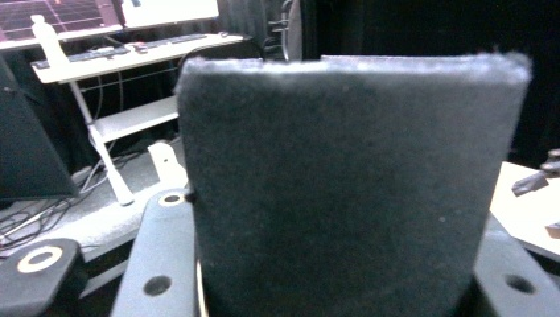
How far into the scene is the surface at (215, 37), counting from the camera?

5.6 ft

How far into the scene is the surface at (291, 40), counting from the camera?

4.7 ft

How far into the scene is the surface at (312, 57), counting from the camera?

4.7 ft

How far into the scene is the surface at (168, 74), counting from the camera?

6.2 ft

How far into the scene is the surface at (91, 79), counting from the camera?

5.3 ft

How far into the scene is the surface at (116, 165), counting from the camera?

6.3 ft

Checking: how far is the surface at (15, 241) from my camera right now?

4.5 ft

